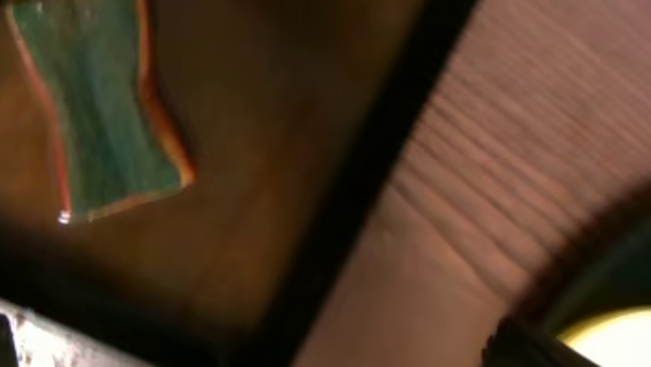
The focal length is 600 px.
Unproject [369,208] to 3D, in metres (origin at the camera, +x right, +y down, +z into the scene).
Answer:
(0.020, 0.011, 0.291)

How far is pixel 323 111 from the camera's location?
28.7 centimetres

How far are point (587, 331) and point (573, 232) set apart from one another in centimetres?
5.2

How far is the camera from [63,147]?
22.3 centimetres

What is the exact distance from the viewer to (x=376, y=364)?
0.321 m

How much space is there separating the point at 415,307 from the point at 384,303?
0.059 feet

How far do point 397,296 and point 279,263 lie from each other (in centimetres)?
6.7

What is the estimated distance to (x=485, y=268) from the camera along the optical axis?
33.4cm

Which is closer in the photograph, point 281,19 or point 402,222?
point 281,19

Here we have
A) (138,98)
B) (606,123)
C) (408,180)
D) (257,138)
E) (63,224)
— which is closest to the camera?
(138,98)

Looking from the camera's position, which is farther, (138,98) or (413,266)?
(413,266)

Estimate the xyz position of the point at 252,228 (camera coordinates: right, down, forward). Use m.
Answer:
(-0.036, 0.021, 0.285)

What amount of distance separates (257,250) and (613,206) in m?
0.204

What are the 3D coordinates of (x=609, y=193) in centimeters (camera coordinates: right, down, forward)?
(15.6, 0.5, 35.3)

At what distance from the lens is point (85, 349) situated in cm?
27.0

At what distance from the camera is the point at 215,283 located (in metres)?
0.283

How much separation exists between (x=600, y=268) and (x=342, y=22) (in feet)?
0.652

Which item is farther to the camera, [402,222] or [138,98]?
[402,222]

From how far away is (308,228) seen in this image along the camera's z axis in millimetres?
294

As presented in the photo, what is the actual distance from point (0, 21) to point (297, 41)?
0.433ft

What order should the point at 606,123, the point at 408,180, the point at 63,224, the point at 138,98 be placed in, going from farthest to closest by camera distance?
the point at 606,123 → the point at 408,180 → the point at 63,224 → the point at 138,98

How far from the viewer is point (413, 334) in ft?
1.067

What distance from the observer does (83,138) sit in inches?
8.80
